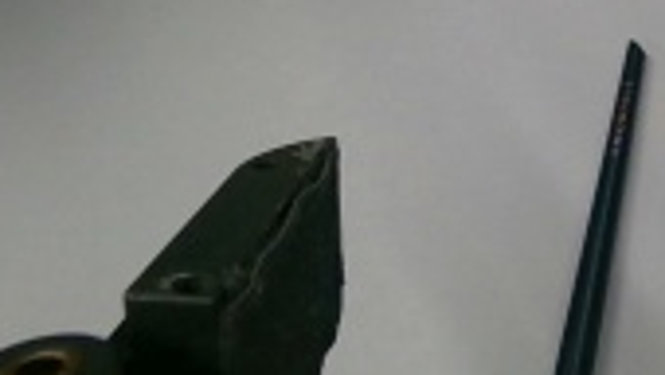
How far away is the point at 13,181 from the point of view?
0.266 metres

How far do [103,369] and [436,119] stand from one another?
0.535 feet

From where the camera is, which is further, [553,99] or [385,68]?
[385,68]

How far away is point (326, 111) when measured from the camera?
0.788 ft

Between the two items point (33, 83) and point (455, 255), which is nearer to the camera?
point (455, 255)

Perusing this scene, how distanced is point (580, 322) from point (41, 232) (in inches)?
5.91

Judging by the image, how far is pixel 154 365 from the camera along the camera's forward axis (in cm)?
7.4

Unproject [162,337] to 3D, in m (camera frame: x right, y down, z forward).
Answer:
(-0.013, 0.012, 0.073)

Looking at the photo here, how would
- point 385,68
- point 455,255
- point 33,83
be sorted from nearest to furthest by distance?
point 455,255 < point 385,68 < point 33,83

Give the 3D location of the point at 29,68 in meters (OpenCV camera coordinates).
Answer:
(-0.093, -0.038, 0.290)

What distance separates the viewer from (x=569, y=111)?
213 mm

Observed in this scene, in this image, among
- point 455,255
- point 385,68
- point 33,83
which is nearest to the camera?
point 455,255

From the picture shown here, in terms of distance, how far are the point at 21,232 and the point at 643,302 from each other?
0.552 feet

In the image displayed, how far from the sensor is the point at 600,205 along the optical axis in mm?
192

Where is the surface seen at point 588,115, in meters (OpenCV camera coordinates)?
(0.065, -0.018, 0.210)

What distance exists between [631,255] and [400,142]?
69mm

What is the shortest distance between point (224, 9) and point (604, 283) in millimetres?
152

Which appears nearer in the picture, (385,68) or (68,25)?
(385,68)

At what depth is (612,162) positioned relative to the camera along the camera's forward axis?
19.7 cm

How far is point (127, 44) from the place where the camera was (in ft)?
0.923

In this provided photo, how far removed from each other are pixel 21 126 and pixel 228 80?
0.214 feet

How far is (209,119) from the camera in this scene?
253 mm

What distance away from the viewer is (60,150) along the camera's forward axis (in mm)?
266
